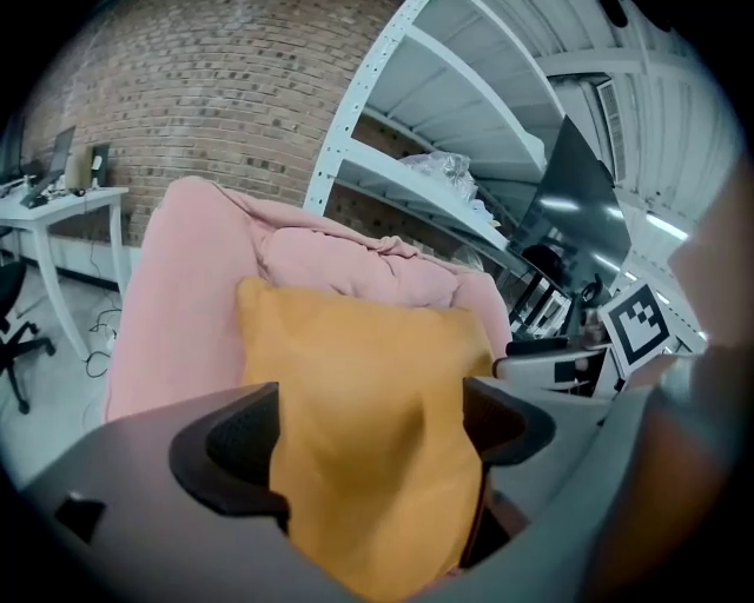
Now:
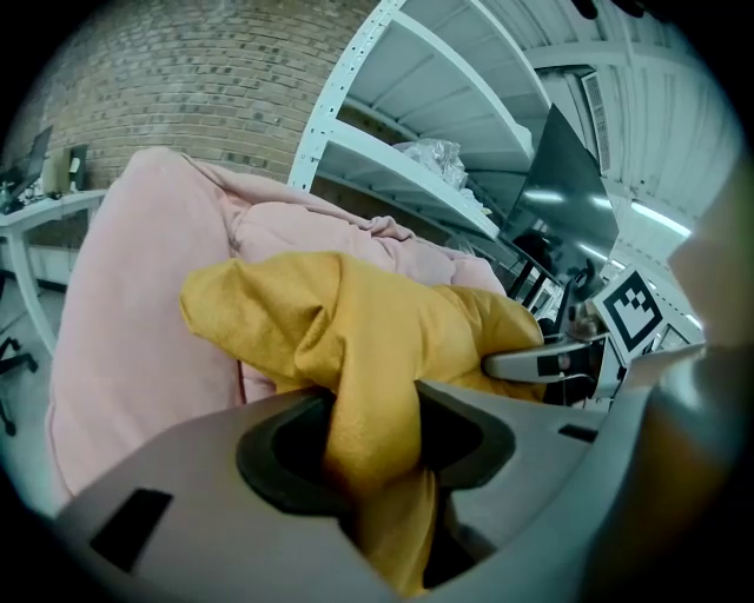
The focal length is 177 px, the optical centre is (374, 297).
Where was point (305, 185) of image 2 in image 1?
[322, 200]
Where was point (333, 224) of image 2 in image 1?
[346, 246]
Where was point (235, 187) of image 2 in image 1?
[261, 214]
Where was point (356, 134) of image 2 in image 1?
[369, 152]
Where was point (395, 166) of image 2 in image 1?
[406, 182]
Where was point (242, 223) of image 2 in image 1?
[268, 246]
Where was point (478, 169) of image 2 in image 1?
[491, 177]
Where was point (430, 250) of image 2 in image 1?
[433, 266]
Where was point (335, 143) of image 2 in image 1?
[349, 161]
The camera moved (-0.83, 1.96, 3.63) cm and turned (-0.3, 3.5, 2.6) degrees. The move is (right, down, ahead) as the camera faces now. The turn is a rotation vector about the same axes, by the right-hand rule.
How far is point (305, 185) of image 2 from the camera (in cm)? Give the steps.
Same point in image 1: (322, 200)
Lens distortion: too large to triangulate
Depth by eye ≈ 33.3 cm
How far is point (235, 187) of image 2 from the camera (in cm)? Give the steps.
Same point in image 1: (261, 214)
Lens distortion: too large to triangulate
Depth by eye ≈ 14.2 cm
